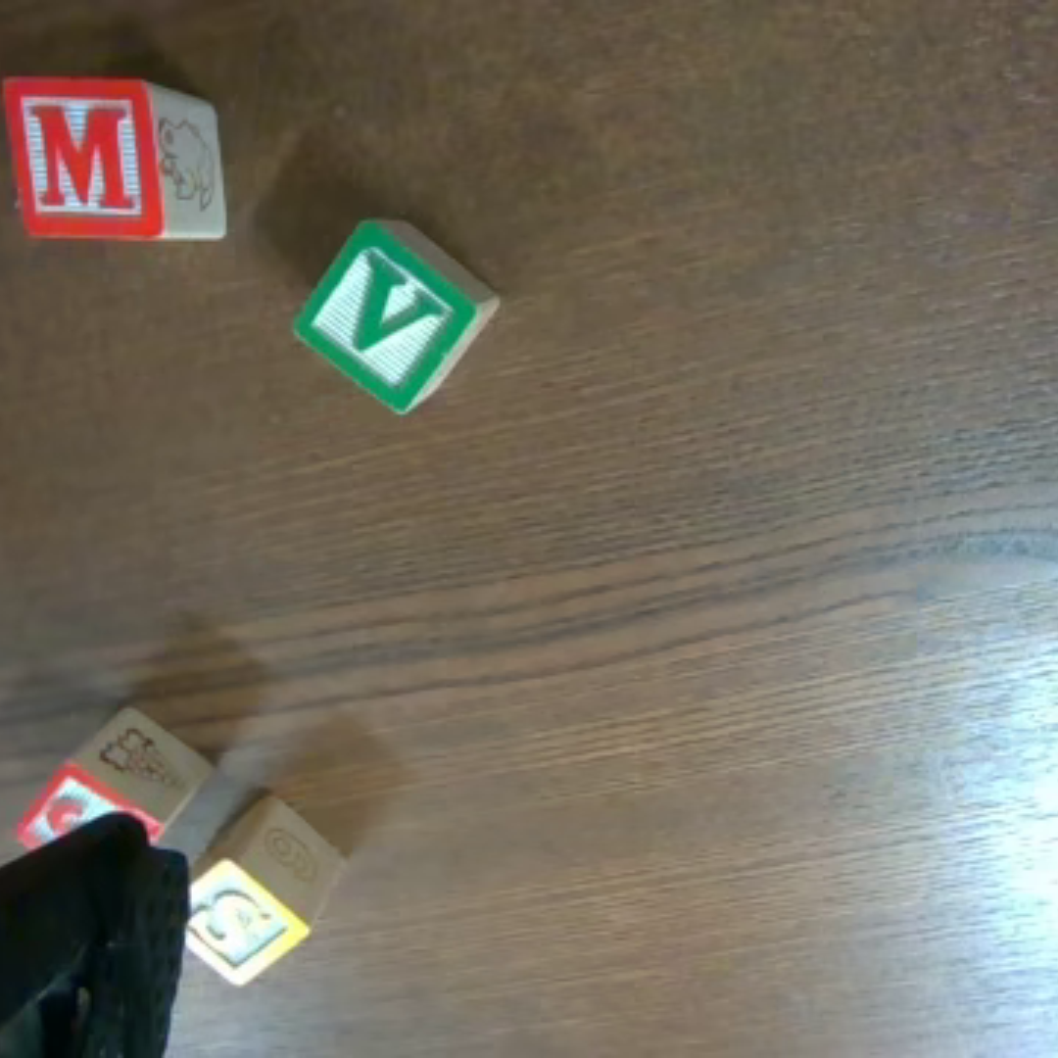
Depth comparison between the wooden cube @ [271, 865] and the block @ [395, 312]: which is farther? The wooden cube sits farther back.
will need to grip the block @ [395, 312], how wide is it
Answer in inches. Looks like 1.3 inches.
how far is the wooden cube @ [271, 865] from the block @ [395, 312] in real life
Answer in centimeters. Best guess: 15.3 centimeters.
